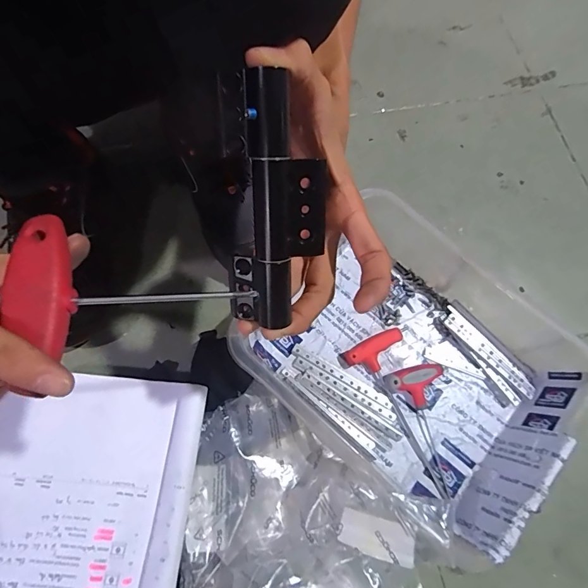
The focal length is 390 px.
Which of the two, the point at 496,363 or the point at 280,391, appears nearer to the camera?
the point at 280,391

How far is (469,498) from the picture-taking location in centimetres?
42.3

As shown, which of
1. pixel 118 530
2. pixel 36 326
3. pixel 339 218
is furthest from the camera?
pixel 118 530

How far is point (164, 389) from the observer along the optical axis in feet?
1.231

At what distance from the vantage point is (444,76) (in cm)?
64.0

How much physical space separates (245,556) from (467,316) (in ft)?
1.199

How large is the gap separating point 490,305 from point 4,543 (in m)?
0.558

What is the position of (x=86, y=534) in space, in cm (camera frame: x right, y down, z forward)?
(-17.5, 20.4, 33.0)

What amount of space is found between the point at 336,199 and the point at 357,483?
0.273 meters

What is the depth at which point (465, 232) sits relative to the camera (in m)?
0.546

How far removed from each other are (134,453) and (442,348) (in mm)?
366

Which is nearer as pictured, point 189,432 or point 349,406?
point 189,432

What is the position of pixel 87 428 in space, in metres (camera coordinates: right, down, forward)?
(-0.190, 0.124, 0.359)

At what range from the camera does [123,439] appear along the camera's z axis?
36.0 cm

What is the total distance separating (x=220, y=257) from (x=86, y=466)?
0.855 feet

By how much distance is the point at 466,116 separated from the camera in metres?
0.618

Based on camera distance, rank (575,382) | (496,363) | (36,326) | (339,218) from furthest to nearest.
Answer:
1. (496,363)
2. (575,382)
3. (339,218)
4. (36,326)

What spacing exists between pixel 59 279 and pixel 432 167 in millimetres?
537

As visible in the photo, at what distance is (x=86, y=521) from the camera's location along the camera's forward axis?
33.3cm

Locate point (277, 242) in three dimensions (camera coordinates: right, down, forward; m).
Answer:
(-0.009, -0.029, 0.218)

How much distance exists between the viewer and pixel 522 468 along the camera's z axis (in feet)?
1.304

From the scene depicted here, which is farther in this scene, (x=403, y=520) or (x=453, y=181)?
(x=453, y=181)

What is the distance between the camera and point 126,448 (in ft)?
1.173
